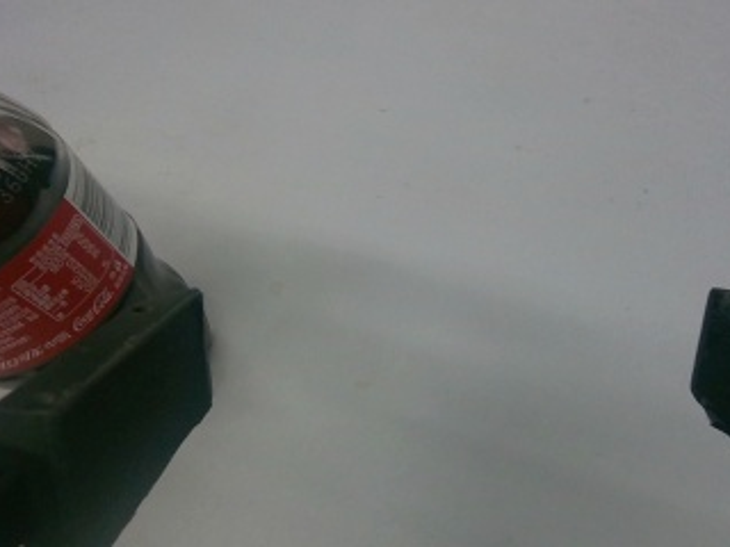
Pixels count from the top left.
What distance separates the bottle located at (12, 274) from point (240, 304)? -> roughly 0.103 meters
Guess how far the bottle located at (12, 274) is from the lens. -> roughly 0.115 meters
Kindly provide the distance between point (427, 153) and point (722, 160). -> roughly 0.141 meters
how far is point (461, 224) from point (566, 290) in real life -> roughly 0.054 meters
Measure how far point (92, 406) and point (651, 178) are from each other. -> roughly 0.238 meters
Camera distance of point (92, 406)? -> roughly 0.063 meters
